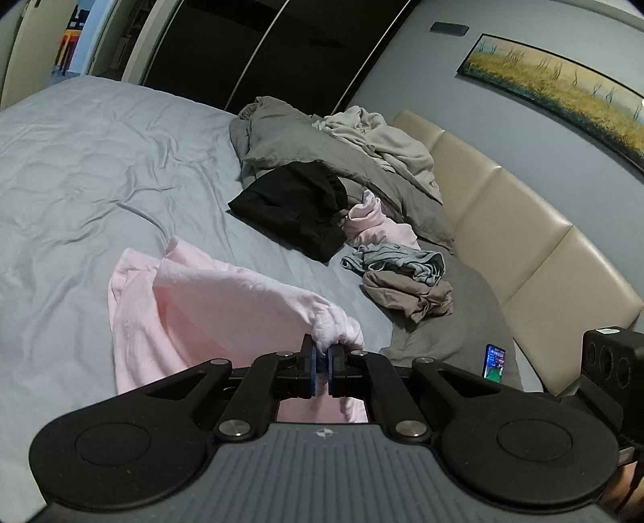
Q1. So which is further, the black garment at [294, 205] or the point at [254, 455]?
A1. the black garment at [294, 205]

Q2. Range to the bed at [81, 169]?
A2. 459 millimeters

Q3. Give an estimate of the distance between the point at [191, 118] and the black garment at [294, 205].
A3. 762 millimeters

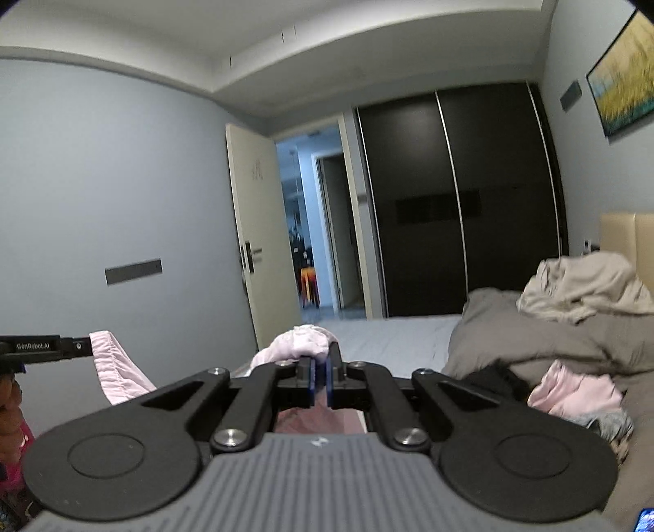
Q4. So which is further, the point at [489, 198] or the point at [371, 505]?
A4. the point at [489, 198]

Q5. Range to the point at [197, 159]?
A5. 2154 millimeters

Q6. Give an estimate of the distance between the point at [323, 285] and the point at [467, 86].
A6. 3139 millimeters

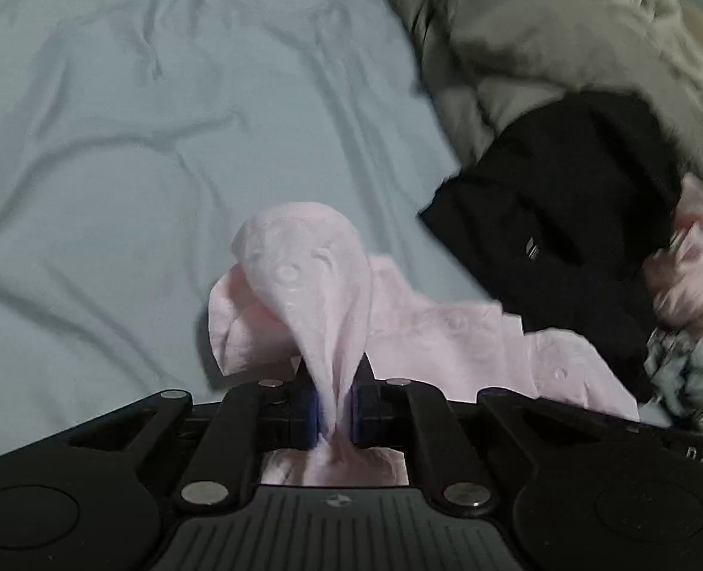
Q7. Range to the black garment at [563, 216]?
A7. 317 millimeters

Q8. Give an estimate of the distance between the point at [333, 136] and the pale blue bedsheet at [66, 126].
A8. 174 millimeters

